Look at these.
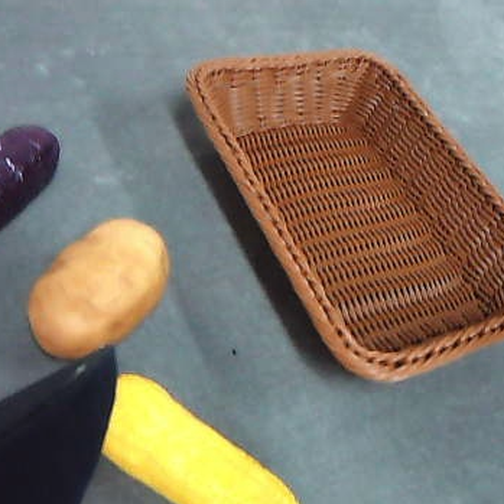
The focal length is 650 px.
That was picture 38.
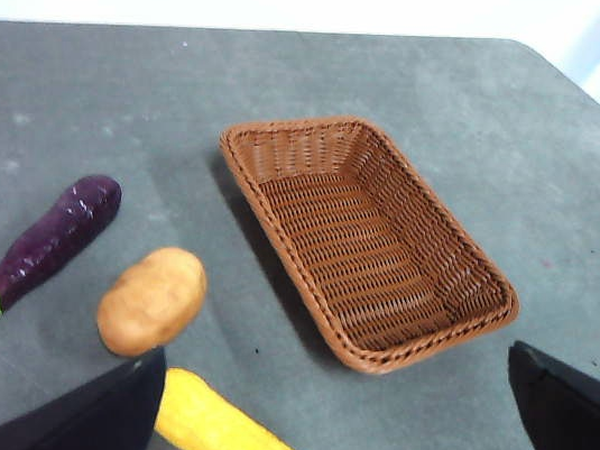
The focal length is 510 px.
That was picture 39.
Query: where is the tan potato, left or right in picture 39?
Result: Left
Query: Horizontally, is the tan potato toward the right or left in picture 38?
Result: Left
